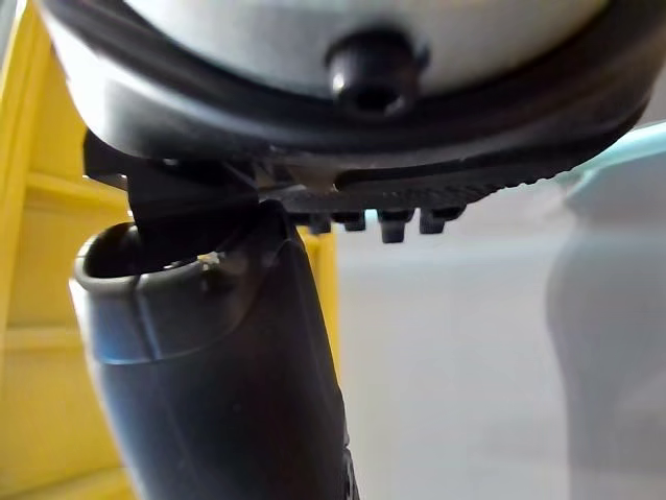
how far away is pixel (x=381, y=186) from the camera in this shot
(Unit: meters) Pixel (x=381, y=186) lies at roughly 0.078 meters from the camera.
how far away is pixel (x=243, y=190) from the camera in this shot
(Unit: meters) Pixel (x=243, y=190) lies at roughly 0.066 meters from the camera.
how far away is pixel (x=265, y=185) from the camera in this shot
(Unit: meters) Pixel (x=265, y=185) lies at roughly 0.074 meters from the camera.
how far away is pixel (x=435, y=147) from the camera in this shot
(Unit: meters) Pixel (x=435, y=147) lies at roughly 0.060 meters from the camera.
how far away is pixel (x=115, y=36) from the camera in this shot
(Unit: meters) Pixel (x=115, y=36) lies at roughly 0.049 meters from the camera.
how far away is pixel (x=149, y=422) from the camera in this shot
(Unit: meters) Pixel (x=149, y=422) lies at roughly 0.058 meters from the camera.
